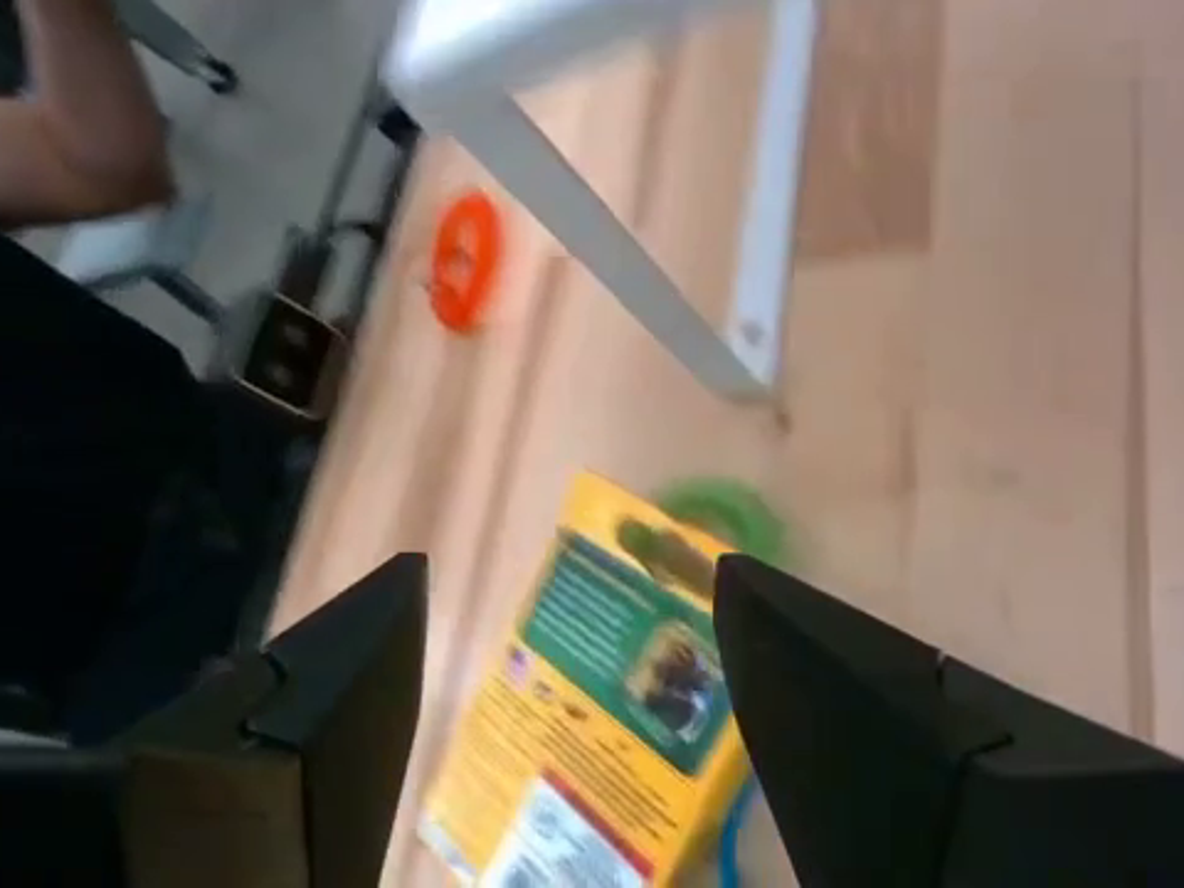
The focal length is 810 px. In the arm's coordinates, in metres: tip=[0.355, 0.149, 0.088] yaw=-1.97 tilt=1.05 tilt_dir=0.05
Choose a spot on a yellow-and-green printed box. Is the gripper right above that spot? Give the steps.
Yellow-and-green printed box: pixel (600, 704)
Where the gripper would land: (823, 716)
Offset right in the image ≈ -0.045 m
Offset up in the image ≈ 0.005 m
Image right, in the arm's axes = (cos(yaw), sin(yaw)) = (cos(-1.97), sin(-1.97)) = (-0.389, -0.921)
Image up, in the arm's axes = (-sin(yaw), cos(yaw)) = (0.921, -0.389)
Move = offset right * image right + offset up * image up = -0.045 * (-0.389, -0.921) + 0.005 * (0.921, -0.389) = (0.022, 0.040) m
Goal = tip + move = (0.355, 0.149) + (0.022, 0.040) = (0.377, 0.189) m
Length of the move = sqrt(0.022^2 + 0.040^2) = 0.046 m
Lined up (within 0.02 m)? 0.046 >= 0.02, so no
